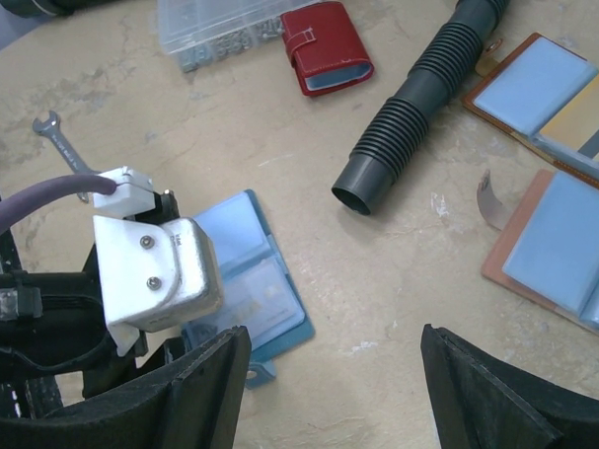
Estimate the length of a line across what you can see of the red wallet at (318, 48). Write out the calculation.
True size ≈ 7.5 cm
Endpoints: (289, 59), (358, 35)
Size in the image = √((358 − 289)² + (59 − 35)²) = 73 px
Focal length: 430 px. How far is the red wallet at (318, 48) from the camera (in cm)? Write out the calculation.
Distance = focal length × true size / size in the image = 430 × 7.5 / 73 = 44.2 cm
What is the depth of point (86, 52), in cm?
57.3
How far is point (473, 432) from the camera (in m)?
0.094
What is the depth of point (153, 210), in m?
0.195
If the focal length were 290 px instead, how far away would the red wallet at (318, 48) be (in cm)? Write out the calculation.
Distance = focal length × true size / size in the image = 290 × 7.5 / 73 = 29.8 cm
